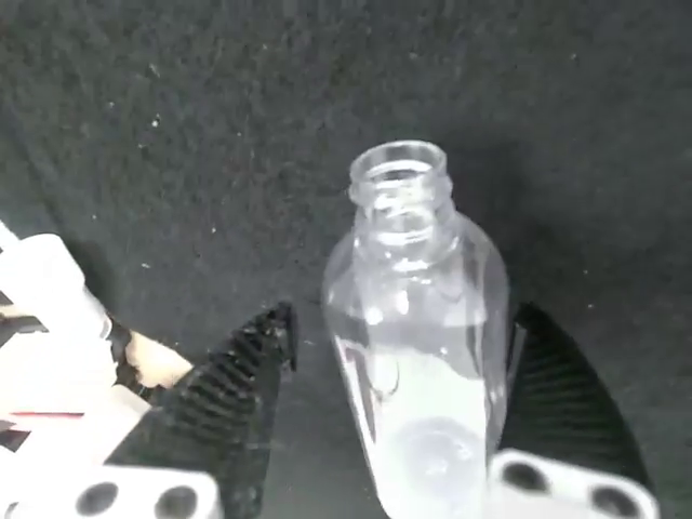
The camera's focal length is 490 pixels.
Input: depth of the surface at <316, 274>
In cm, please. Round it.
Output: 14cm
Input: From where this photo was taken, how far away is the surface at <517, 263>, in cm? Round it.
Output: 12cm
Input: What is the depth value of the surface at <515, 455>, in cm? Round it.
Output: 8cm
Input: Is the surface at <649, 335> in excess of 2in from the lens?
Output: Yes
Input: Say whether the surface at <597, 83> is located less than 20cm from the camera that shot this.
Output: Yes
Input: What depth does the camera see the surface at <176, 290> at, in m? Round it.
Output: 0.16m
